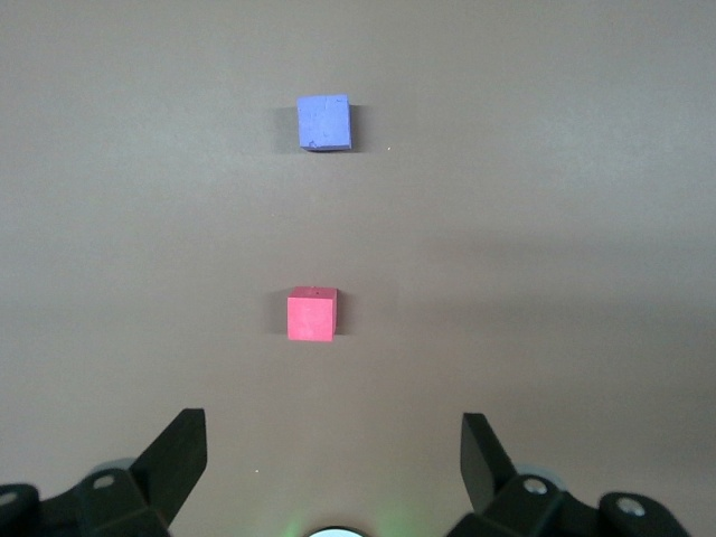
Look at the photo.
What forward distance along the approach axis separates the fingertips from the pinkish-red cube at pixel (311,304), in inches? About 15.8 in, forward only.
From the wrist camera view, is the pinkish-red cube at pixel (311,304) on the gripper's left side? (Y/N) Y
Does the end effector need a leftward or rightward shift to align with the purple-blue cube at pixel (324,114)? Left.
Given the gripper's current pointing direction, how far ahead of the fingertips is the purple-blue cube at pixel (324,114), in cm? 37.4 cm along the approach axis.
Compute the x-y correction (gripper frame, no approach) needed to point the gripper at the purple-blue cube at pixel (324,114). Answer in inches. You'd move 1.3 in to the left and 8.7 in up.
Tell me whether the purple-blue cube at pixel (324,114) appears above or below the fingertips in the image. In the image, the purple-blue cube at pixel (324,114) is above the fingertips.
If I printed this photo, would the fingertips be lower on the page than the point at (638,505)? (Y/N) N.
